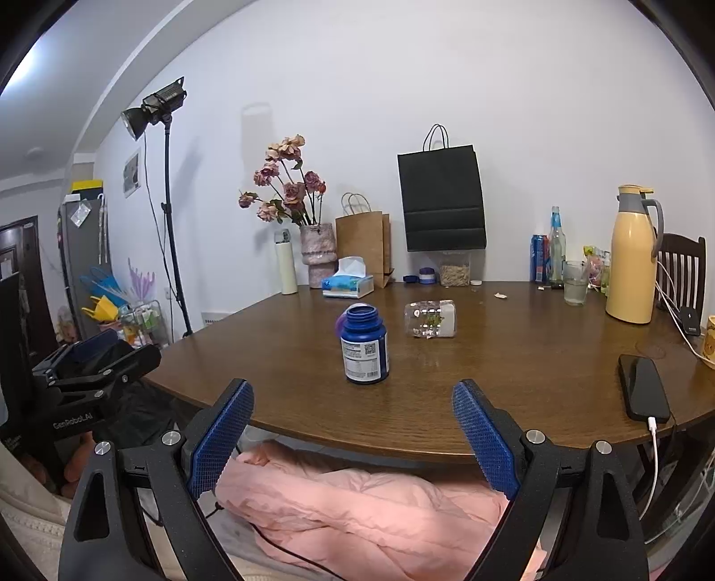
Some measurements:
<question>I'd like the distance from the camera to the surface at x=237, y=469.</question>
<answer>roughly 30.7 centimetres</answer>
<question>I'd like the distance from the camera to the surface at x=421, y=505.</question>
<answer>roughly 21.9 centimetres</answer>
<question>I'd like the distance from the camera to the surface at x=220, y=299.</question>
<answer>roughly 142.0 centimetres</answer>
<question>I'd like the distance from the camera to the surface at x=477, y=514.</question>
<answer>roughly 21.4 centimetres</answer>
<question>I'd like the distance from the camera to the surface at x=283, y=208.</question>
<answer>roughly 100.4 centimetres</answer>
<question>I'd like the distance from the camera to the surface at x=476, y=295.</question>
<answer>roughly 73.4 centimetres</answer>
